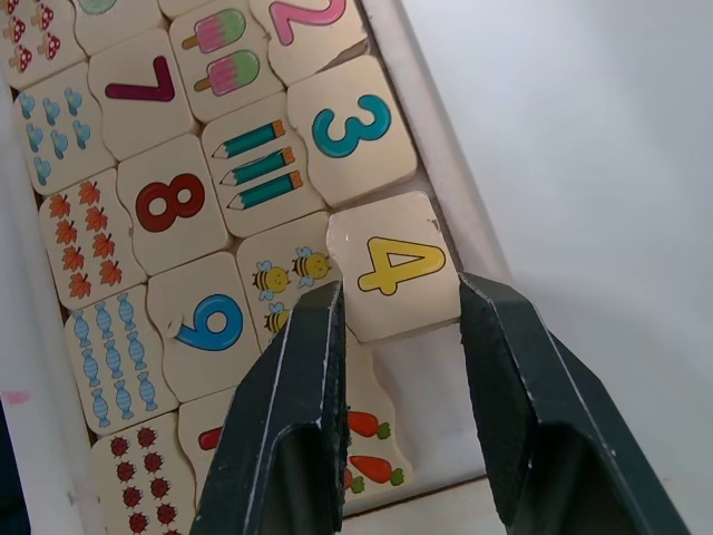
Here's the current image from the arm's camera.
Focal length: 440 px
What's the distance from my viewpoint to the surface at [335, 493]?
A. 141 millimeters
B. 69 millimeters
B

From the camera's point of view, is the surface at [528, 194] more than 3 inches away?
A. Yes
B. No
A

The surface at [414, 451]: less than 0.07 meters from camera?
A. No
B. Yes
A

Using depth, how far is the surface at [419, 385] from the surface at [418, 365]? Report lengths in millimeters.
5 millimeters

